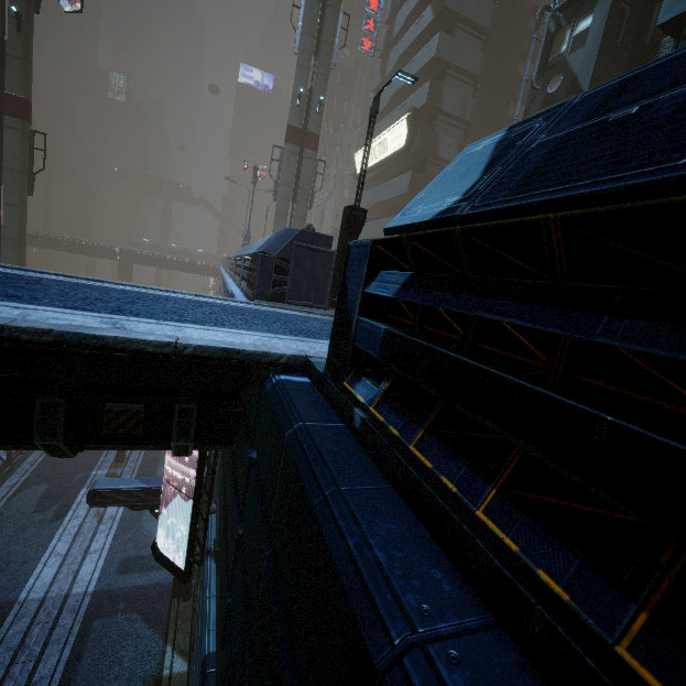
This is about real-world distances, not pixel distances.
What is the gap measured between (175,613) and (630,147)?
17.5 metres

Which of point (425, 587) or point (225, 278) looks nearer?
point (425, 587)

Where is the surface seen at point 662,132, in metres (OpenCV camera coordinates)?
(1.00, -0.66, 1.09)

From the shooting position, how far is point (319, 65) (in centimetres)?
2260

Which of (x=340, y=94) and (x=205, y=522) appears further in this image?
(x=340, y=94)

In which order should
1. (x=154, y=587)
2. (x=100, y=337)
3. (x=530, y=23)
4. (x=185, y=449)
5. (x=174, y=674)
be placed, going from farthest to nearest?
(x=530, y=23) → (x=154, y=587) → (x=174, y=674) → (x=185, y=449) → (x=100, y=337)

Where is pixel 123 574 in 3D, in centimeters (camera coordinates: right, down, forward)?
(-880, 928, 1426)

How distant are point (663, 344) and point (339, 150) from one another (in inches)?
2285

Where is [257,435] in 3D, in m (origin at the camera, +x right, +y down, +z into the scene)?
(-0.85, 0.92, 3.51)

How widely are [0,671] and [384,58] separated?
44153mm

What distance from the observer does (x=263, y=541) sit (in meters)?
2.70

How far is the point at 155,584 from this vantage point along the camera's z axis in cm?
1408

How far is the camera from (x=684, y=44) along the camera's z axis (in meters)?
9.02

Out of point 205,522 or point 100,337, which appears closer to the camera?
point 100,337

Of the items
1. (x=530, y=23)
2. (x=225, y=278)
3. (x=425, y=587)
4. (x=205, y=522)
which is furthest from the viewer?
(x=530, y=23)

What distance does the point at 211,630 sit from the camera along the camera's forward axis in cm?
688

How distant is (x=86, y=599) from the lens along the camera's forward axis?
1301 centimetres

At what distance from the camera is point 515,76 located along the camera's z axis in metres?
26.2

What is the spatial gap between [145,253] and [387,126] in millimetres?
39491

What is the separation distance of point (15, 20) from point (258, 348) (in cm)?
2627

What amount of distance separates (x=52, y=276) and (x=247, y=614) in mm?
6373

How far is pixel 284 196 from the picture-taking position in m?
23.6

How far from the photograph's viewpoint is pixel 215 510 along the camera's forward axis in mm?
10238
